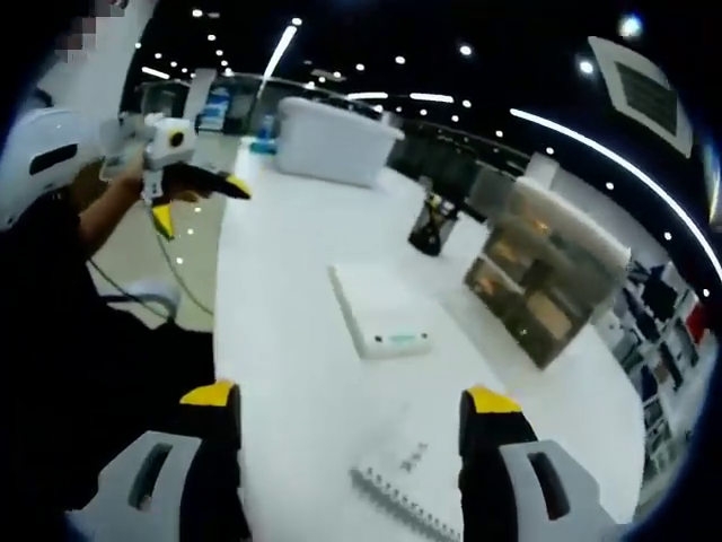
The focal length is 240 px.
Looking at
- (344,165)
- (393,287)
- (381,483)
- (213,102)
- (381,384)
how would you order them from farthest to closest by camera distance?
(213,102)
(344,165)
(393,287)
(381,384)
(381,483)

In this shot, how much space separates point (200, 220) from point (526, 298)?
258.5cm

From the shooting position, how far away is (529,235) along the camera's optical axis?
0.293 meters

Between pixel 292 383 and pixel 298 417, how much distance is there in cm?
3.0

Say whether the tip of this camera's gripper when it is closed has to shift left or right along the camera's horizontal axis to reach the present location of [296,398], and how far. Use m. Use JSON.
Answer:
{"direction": "left", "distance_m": 0.057}

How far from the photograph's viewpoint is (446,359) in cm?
24.9

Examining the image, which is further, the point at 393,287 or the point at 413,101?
the point at 413,101

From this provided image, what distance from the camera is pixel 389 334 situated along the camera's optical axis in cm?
23.6

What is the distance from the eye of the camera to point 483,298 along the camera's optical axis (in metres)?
0.378

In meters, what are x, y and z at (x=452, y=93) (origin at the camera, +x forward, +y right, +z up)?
(3.502, 2.020, 3.819)

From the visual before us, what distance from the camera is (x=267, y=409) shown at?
149mm

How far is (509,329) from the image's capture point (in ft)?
1.087

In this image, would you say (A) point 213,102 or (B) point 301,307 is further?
(A) point 213,102

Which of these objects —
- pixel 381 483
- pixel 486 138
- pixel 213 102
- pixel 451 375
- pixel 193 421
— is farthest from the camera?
pixel 213 102

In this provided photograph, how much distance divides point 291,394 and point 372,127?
75.8 cm

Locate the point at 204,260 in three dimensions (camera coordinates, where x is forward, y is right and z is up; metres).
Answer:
(1.597, -1.164, 0.145)

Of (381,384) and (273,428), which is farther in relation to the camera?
(381,384)

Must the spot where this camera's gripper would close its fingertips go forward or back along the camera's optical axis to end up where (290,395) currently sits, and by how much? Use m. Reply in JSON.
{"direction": "forward", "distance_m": 0.038}

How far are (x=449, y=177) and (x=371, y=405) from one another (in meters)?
5.714

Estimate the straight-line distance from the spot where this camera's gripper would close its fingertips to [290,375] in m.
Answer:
0.086

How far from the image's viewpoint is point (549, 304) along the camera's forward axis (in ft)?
0.877

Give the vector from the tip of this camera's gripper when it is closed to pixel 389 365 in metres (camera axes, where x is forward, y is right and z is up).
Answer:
(0.094, 0.023, -0.029)

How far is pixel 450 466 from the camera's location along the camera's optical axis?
5.55 inches

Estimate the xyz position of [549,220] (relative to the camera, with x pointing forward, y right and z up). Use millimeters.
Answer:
(259, 289, 86)

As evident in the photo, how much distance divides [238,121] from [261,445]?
7738 millimetres

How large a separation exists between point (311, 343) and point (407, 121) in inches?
261.10

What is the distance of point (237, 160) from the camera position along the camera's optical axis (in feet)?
2.281
